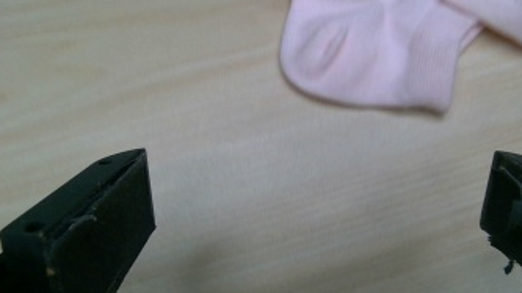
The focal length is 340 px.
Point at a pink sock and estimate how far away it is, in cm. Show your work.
Location: (377, 38)
Edges: (286, 25), (472, 36)
Apparent span = √((472 − 286)² + (36 − 25)²) = 186 px
Physical span ≈ 8.5 cm
Distance from the camera = focal length × physical span ÷ apparent span = 340 × 8.5 ÷ 186 = 15.5 cm
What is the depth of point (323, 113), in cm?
14.0
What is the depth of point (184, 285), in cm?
11.4
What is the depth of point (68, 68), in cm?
15.3
